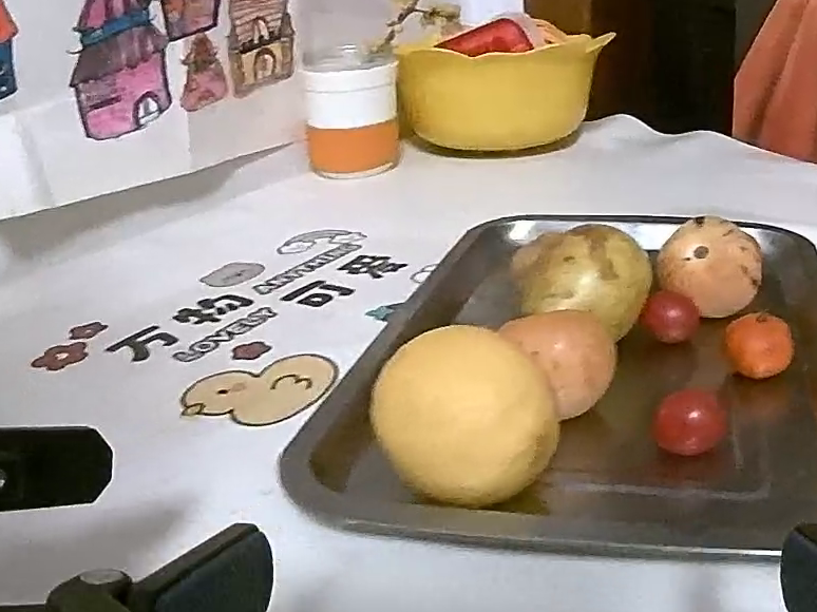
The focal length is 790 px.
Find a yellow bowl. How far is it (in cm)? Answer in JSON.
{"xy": [496, 101], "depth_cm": 65.3}
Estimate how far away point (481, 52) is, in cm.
67.1
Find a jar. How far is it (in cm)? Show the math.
Location: (349, 88)
Edge pixels: (305, 113), (397, 110)
Span in the image = √((397 - 305)² + (113 - 110)²) = 92 px
Physical span ≈ 7.8 cm
Distance = focal length · physical span / span in the image = 790 · 7.8 / 92 = 67.0 cm
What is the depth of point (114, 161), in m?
0.490
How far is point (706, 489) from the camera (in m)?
0.256
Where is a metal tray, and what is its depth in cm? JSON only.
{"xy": [808, 450], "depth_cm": 26.9}
